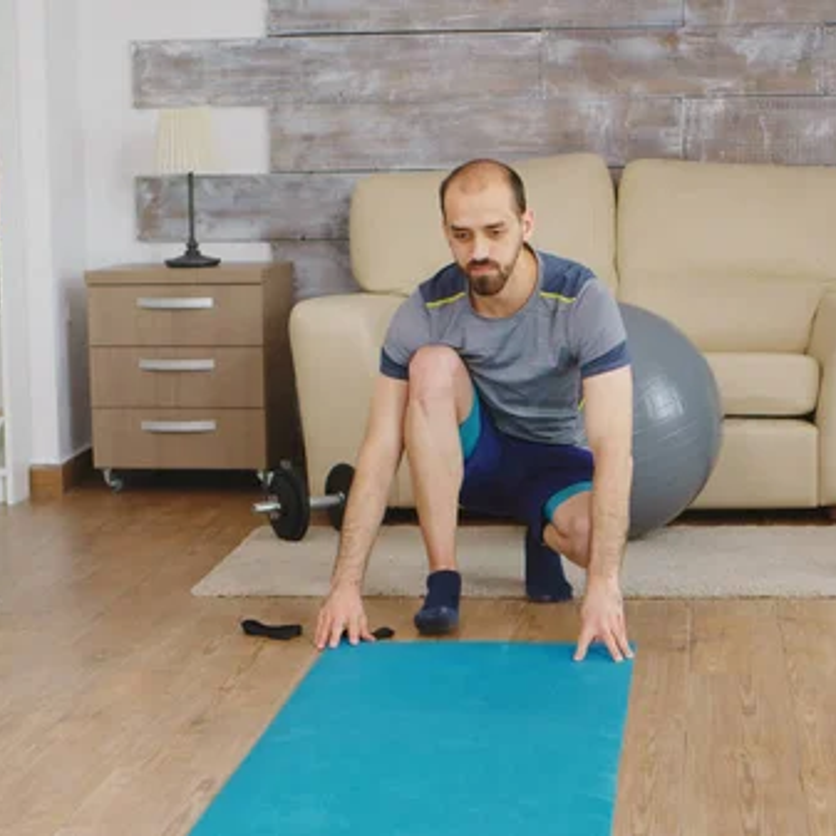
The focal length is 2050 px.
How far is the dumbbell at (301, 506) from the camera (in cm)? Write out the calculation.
Endpoints: (254, 503), (346, 503)
Physical size ≈ 22.4 cm
Apparent size = 346 - 254 = 92 px
Depth = focal length * physical size / apparent size = 2050 * 22.4 / 92 = 499.1 cm
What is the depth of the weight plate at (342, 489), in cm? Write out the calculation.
Endpoints: (348, 463), (333, 527)
Physical size ≈ 16.2 cm
Apparent size = sqrt((348 - 333)^2 + (527 - 463)^2) = 66 px
Depth = focal length * physical size / apparent size = 2050 * 16.2 / 66 = 503.2 cm
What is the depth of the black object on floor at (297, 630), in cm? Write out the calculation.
Endpoints: (240, 627), (394, 636)
Physical size ≈ 30.0 cm
Apparent size = sqrt((394 - 240)^2 + (636 - 627)^2) = 154 px
Depth = focal length * physical size / apparent size = 2050 * 30.0 / 154 = 399.4 cm
